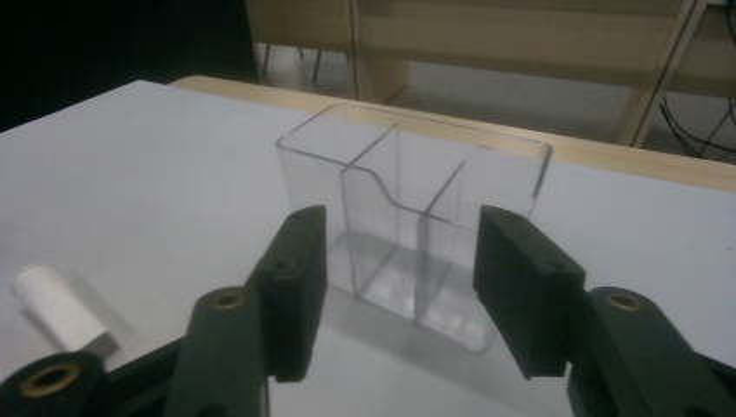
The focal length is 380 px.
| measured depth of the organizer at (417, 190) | 0.27 metres |
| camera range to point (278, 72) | 2.56 metres |
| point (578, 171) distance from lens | 0.34 metres |
